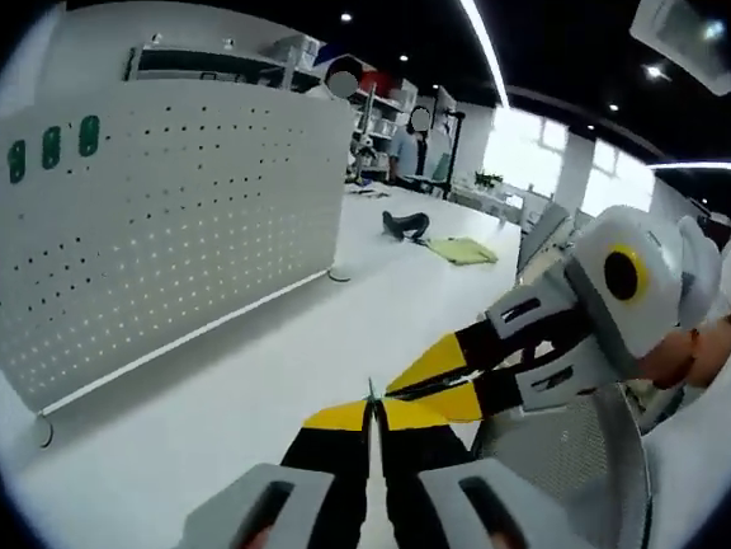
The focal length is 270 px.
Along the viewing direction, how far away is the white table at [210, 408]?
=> 26.4 cm
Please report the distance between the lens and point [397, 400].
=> 10.3 cm
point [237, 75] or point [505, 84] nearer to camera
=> Point [237, 75]
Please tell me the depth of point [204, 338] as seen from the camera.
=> 36.7 cm
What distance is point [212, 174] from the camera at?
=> 30.2 cm
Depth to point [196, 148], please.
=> 26.3 cm
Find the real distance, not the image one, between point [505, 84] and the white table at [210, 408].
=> 509.1 cm
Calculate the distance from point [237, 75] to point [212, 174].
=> 289.4 cm
